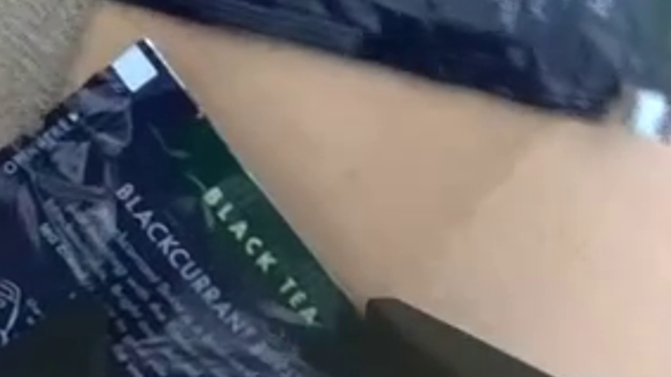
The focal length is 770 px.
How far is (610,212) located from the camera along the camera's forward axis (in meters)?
0.111

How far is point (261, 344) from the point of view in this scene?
0.332ft

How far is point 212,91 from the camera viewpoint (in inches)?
3.75

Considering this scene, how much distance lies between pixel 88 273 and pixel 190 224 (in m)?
0.014

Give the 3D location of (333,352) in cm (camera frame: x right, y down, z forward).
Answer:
(-0.1, 2.2, 10.4)

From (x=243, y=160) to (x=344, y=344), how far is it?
28 mm

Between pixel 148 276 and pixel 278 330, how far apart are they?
1.9 cm

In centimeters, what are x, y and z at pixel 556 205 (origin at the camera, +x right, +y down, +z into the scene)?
(2.8, 0.2, 10.9)

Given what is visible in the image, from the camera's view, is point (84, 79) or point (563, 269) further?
point (563, 269)

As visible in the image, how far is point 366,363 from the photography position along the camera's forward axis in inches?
4.18

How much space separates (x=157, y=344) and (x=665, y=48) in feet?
0.241

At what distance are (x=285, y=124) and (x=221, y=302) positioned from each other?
0.024m

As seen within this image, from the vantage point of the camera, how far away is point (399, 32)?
0.317 ft

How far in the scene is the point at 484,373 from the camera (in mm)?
85

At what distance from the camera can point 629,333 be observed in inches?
4.59

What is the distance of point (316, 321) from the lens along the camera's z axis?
10.3 cm

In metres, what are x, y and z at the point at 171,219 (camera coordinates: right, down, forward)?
(-0.020, 0.004, 0.094)

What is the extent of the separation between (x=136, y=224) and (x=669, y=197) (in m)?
0.070

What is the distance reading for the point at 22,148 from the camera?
8.9cm
